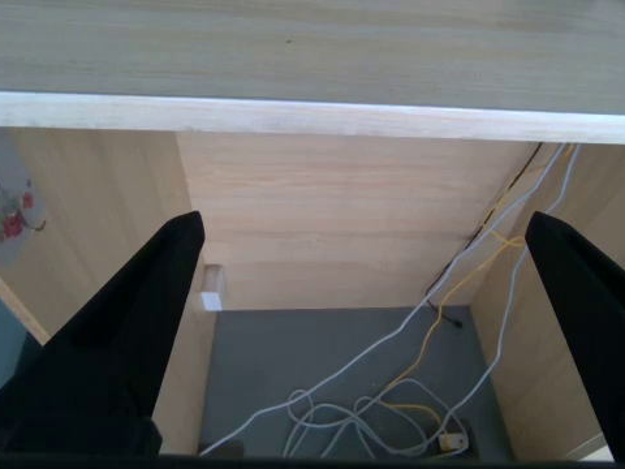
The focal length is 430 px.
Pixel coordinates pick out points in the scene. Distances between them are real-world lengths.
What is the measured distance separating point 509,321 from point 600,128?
3.051ft

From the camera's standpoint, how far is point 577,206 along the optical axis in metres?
0.787

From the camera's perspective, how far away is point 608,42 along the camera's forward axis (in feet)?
0.924

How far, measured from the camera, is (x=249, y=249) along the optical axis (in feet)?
3.321

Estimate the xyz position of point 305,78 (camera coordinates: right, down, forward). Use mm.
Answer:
(-3, -70, 200)

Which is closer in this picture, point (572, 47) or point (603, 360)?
point (603, 360)

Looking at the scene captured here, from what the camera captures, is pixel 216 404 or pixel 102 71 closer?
pixel 102 71

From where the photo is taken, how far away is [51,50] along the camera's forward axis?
211 millimetres

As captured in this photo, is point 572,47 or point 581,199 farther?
point 581,199

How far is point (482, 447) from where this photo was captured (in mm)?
1009

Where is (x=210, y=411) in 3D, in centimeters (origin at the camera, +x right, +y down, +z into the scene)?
(-23.9, 41.6, 103.6)

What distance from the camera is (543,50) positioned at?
258mm

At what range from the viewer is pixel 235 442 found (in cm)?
100.2

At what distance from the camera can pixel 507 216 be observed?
0.948 meters

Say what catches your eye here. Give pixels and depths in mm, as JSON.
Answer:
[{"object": "counter", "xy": [310, 52], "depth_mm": 224}]

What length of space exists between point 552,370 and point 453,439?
0.295m

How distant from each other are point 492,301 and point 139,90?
1.078m

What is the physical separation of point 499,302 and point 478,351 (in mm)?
171
